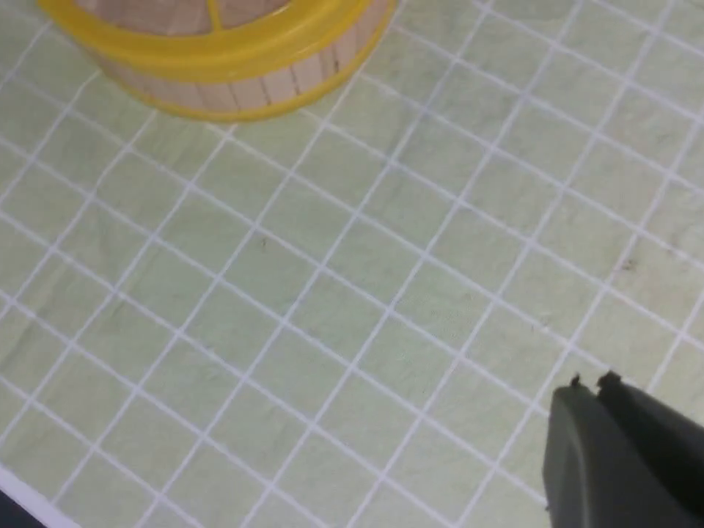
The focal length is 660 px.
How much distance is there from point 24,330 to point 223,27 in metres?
0.22

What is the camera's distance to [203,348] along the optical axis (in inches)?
15.66

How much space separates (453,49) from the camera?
437 mm

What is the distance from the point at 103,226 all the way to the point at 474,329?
239 mm

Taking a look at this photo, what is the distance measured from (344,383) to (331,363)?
0.01 metres

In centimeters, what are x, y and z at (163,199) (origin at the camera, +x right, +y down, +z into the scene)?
(-11.9, -4.1, 42.0)

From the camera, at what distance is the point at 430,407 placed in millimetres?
385

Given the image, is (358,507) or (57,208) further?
(57,208)

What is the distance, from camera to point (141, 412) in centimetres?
39.1

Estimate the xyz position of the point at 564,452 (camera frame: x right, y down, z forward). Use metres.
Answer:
(0.030, 0.027, 0.094)

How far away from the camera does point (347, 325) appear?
397mm

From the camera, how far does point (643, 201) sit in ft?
1.34

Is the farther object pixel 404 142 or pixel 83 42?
pixel 404 142

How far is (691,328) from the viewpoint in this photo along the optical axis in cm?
39.1

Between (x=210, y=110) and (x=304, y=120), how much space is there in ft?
0.20

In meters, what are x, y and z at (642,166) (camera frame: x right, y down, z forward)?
(0.177, -0.059, 0.414)

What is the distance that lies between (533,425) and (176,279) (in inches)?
9.01

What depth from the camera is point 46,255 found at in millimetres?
415

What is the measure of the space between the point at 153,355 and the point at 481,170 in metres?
0.23

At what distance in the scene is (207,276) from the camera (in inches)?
16.06
